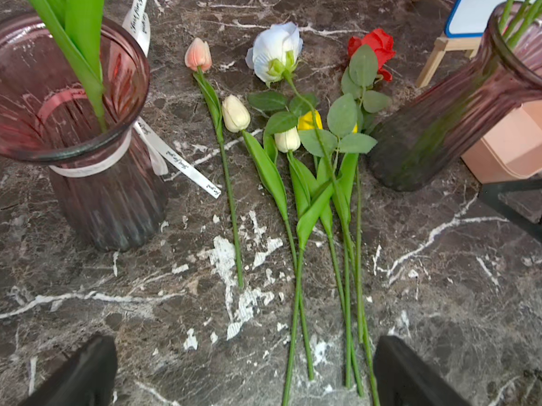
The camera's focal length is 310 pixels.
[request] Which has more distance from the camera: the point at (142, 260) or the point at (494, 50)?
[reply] The point at (142, 260).
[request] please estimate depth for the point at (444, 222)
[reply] 46.7 cm.
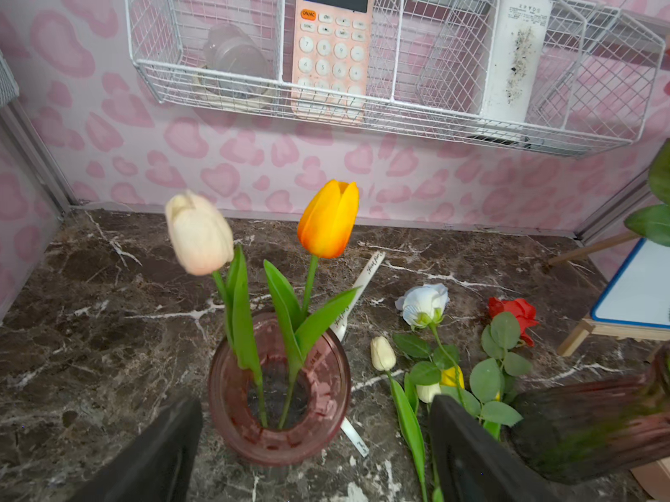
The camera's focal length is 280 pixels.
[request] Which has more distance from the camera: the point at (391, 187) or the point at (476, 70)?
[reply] The point at (391, 187).
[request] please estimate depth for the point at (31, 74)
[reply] 35.1 cm.
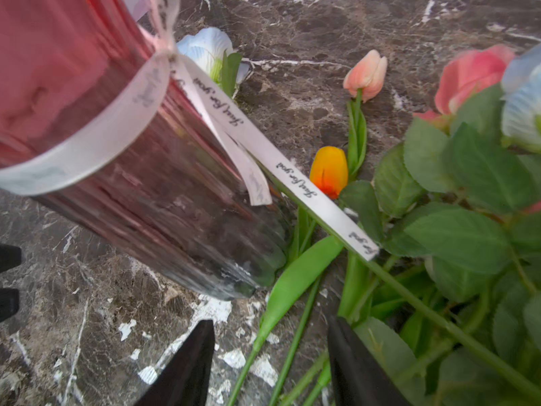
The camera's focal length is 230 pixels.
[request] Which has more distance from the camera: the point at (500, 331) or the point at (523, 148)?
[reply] The point at (523, 148).
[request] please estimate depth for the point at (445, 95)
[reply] 19.6 cm.
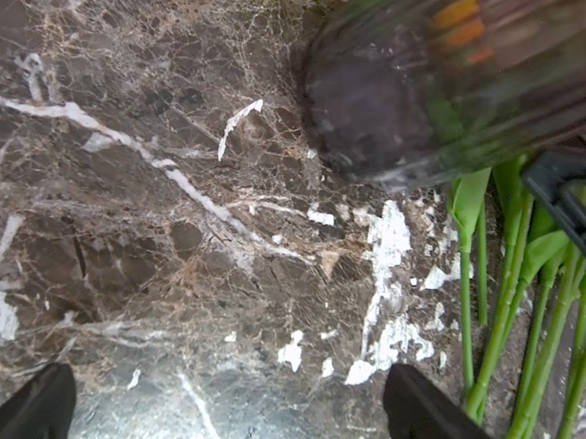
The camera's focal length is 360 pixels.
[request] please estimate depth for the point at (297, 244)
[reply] 20.5 cm.
